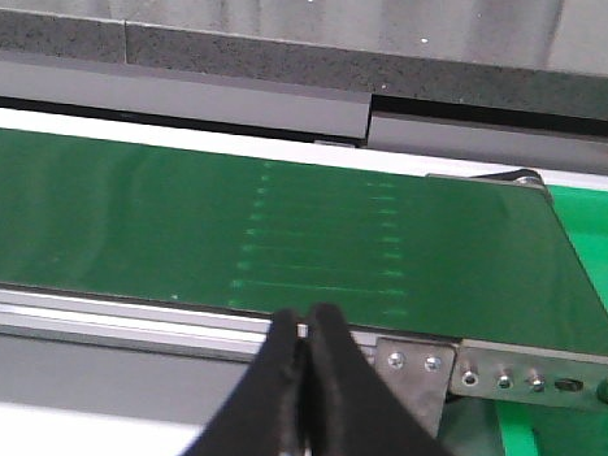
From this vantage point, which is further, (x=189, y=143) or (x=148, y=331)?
(x=189, y=143)

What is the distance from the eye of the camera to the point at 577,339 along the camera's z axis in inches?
11.17

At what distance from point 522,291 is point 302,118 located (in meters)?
0.326

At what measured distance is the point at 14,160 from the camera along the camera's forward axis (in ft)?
1.214

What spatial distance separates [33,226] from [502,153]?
0.426m

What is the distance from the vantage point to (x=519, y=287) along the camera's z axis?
0.312m

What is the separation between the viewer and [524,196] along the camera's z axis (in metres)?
0.390

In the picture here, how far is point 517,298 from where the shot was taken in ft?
1.000

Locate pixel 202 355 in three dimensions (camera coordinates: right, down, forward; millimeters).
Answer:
(-51, 63, 325)

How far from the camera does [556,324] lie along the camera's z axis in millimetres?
292

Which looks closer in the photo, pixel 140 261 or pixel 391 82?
pixel 140 261

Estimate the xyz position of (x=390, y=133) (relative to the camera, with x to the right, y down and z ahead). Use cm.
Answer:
(8.1, -8.8, 59.2)

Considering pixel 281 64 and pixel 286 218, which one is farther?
pixel 281 64

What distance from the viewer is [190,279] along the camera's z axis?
0.294 metres

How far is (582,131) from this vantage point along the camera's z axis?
0.583m

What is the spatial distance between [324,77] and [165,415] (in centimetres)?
33.0

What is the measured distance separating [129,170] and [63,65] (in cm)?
25.4

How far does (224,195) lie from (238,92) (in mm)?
240

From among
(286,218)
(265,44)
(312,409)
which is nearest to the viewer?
(312,409)

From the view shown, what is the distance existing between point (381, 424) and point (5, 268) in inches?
10.01

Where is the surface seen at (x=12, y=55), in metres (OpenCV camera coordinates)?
(-0.263, -0.156, 0.571)

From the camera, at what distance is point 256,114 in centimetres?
58.8

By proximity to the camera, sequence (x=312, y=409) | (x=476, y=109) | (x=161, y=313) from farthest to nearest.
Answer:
(x=476, y=109), (x=161, y=313), (x=312, y=409)
